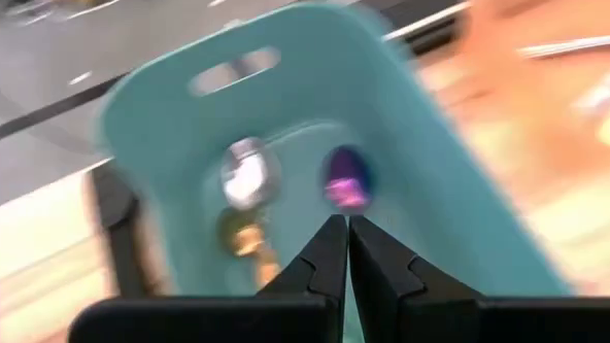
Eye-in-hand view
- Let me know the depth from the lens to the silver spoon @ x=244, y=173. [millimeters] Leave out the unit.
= 286
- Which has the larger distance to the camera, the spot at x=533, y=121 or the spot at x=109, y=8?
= spot at x=109, y=8
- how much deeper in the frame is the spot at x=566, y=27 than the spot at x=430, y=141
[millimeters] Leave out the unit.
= 126
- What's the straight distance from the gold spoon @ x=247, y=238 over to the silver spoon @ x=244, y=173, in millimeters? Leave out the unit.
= 54
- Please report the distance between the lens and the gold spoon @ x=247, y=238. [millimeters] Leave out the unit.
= 276
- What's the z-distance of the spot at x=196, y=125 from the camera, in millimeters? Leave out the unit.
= 258
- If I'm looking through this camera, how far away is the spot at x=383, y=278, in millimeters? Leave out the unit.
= 68
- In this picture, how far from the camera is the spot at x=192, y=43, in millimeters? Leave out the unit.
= 214
